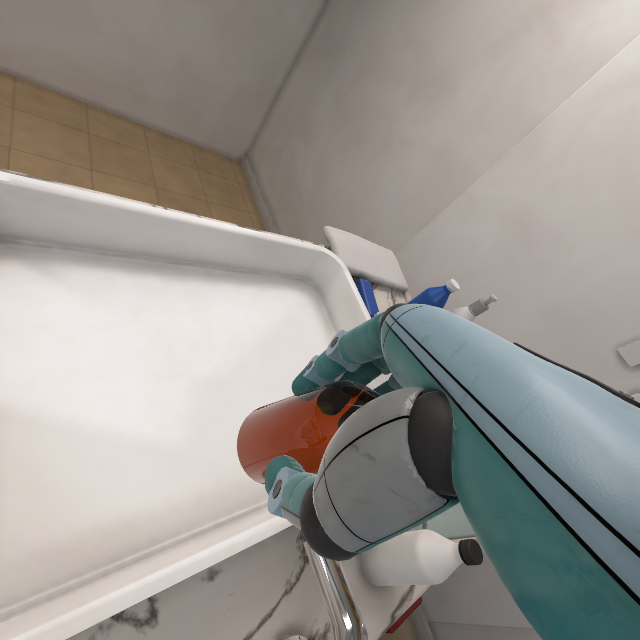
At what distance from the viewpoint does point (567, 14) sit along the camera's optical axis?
1.09 metres

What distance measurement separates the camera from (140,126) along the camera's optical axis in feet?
7.22

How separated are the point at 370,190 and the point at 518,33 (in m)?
0.79

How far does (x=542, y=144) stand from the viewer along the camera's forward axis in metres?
1.14

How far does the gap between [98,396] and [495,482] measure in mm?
457

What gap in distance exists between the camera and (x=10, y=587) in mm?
283

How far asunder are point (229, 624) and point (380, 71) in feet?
6.97

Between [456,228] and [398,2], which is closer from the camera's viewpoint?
[456,228]

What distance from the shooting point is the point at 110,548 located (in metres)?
0.33

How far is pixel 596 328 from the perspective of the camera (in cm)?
101.8

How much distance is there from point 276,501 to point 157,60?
8.590 feet

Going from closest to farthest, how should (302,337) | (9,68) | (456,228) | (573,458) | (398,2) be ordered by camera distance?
(573,458)
(302,337)
(456,228)
(398,2)
(9,68)

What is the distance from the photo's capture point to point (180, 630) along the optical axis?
337 mm

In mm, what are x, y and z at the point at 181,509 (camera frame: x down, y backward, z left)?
(225, -386, 164)

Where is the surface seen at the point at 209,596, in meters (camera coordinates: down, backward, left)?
(0.310, -0.365, 0.124)

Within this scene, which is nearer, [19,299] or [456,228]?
[19,299]

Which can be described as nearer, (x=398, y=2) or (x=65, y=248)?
(x=65, y=248)

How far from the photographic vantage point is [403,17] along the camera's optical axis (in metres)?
1.58

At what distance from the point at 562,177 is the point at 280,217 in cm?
165.9

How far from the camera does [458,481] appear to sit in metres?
0.07

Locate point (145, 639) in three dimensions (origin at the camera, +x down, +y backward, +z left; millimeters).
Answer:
(313, -319, 171)

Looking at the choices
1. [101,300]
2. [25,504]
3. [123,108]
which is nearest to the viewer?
[25,504]

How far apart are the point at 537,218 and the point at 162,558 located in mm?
1365
